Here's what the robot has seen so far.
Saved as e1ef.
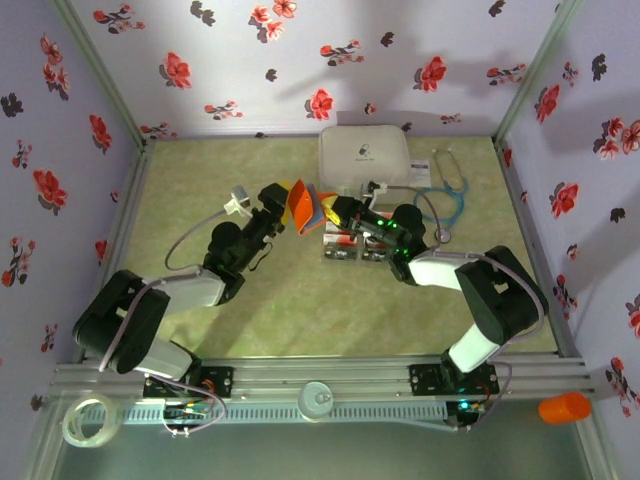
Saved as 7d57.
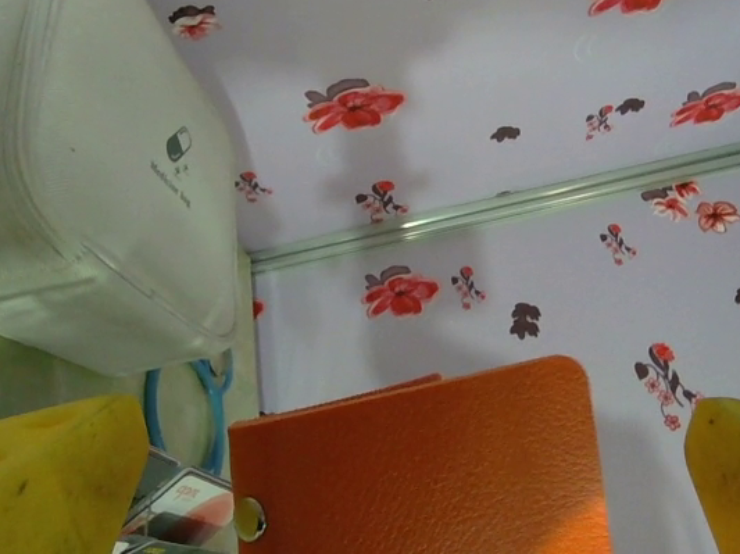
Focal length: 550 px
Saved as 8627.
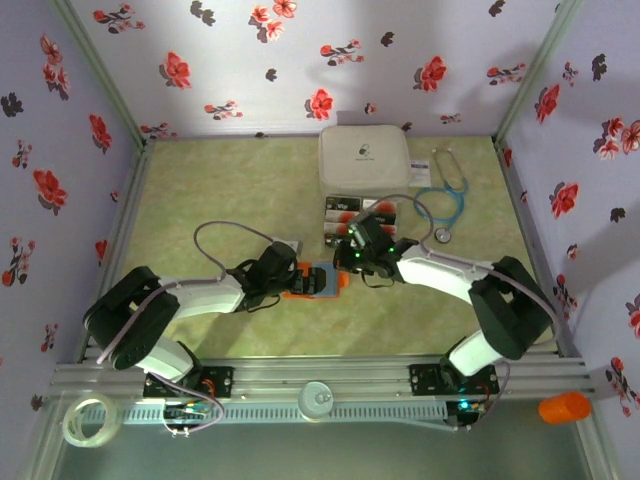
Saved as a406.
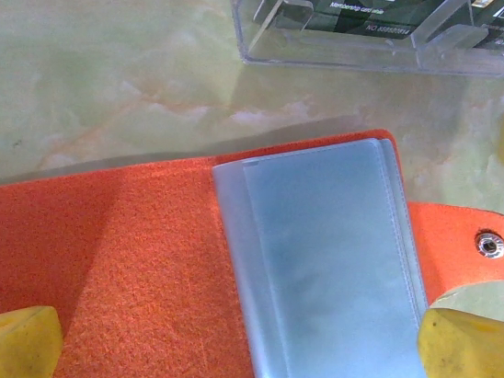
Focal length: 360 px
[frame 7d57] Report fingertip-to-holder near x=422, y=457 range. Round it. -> 1 centimeter
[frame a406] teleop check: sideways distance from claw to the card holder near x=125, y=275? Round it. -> 3 centimeters to the left
